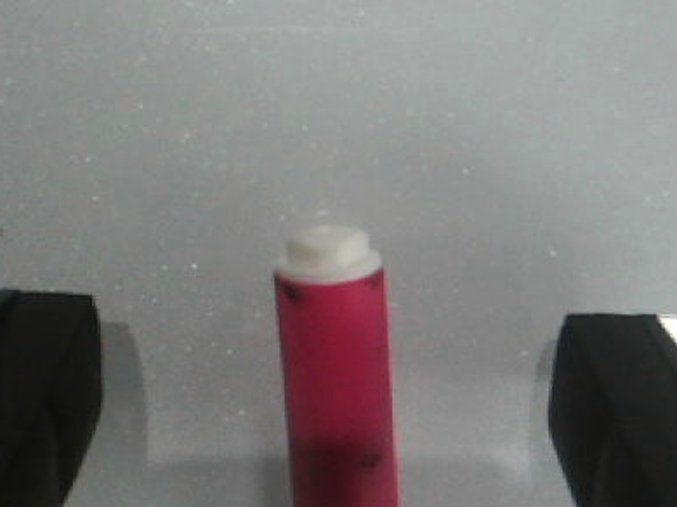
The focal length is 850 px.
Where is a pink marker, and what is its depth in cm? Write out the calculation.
Pixel: (330, 290)
Opposite edges: (288, 430), (391, 423)
Size in pixels = √((391 − 288)² + (430 − 423)²) = 103 px
Real size ≈ 1.5 cm
Distance from the camera = focal length × real size ÷ size in pixels = 850 × 1.5 ÷ 103 = 12.4 cm
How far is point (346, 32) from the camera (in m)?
0.13
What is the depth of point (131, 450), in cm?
13.4
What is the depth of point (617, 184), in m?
0.13
